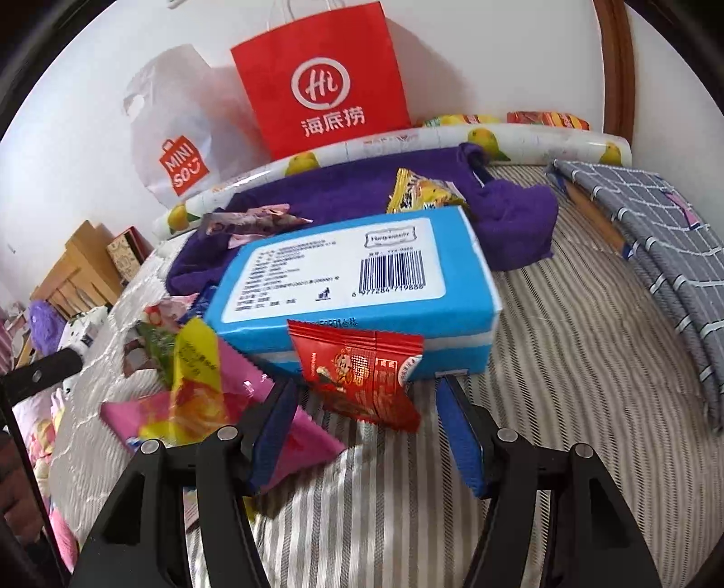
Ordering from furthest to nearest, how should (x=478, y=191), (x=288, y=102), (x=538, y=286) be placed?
(x=288, y=102) → (x=478, y=191) → (x=538, y=286)

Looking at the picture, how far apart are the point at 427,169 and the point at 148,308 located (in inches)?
13.39

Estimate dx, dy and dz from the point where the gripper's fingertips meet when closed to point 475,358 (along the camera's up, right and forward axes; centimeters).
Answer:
(1.0, 5.3, 0.3)

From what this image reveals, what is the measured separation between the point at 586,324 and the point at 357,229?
16.4 cm

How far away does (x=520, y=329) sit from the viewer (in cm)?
15.8

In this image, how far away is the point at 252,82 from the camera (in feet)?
0.929

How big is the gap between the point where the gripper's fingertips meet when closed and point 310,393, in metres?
0.050

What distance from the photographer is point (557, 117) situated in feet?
1.083

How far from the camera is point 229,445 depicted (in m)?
0.067

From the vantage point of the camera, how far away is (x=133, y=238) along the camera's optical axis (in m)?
0.594

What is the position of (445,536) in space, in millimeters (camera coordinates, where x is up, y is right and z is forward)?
(-104, 35, 91)

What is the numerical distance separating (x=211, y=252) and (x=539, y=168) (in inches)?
17.83

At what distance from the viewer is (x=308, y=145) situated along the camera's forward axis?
0.375 m

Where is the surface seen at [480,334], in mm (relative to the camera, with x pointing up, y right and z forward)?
(-12, 50, 117)

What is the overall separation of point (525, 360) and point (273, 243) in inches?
6.83

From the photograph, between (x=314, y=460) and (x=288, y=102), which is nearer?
(x=314, y=460)

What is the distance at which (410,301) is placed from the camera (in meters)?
0.115

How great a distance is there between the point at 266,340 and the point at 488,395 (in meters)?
0.119

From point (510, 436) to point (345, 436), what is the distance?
0.297 ft

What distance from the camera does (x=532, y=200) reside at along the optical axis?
17.6 centimetres

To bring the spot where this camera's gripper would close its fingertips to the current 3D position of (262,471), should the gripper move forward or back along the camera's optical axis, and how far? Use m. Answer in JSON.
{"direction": "back", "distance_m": 0.061}

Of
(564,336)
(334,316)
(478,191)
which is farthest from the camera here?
(478,191)

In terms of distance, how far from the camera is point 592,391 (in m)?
0.116

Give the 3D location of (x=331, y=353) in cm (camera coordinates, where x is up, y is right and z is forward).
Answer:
(-1.8, -1.4, 10.6)

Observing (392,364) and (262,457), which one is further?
(392,364)

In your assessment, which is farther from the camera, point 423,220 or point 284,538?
point 423,220

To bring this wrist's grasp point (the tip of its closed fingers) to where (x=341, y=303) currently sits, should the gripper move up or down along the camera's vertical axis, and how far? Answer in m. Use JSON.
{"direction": "up", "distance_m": 0.038}
